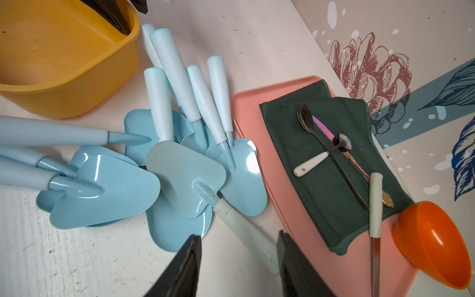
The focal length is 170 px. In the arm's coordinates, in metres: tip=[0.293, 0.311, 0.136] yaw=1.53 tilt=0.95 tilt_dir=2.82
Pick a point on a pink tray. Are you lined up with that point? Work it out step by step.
Pink tray: pixel (345, 271)
Spot straight below the gripper: (200, 235)
Gap right in the picture: about 0.215 m
Gap up in the picture: about -0.043 m
Picture right, in the arm's axes = (cos(yaw), sin(yaw)) = (cos(1.53), sin(1.53)) = (0.041, 0.999)
Picture up, in the arm's axes = (-sin(yaw), cos(yaw)) = (-0.999, 0.041)
Move = gap right * picture right + gap up * picture up = 0.215 * (0.041, 0.999) + (-0.043) * (-0.999, 0.041) = (0.052, 0.213) m
Goal = tip + move = (0.293, 0.311) + (0.052, 0.213) = (0.345, 0.524) m
Distance to move = sqrt(0.052^2 + 0.213^2) = 0.219 m
Lined up (within 0.02 m)? 0.219 >= 0.02, so no
